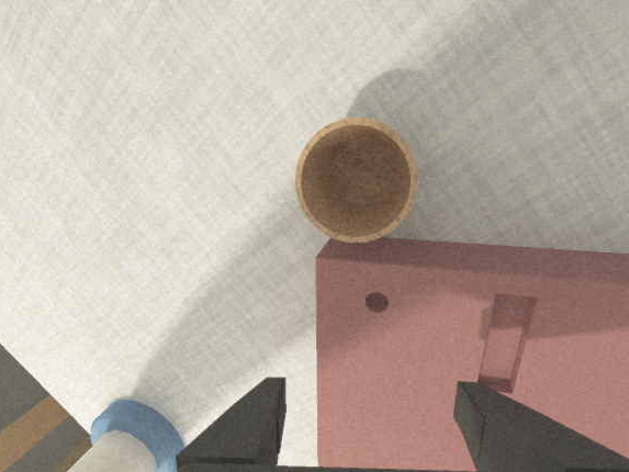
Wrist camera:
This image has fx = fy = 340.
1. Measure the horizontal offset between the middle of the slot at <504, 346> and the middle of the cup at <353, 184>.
around 10.1 cm
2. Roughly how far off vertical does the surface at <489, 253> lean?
around 0 deg
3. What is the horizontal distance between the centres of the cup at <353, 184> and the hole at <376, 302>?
around 5.8 cm
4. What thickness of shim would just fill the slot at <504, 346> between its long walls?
around 1.6 cm
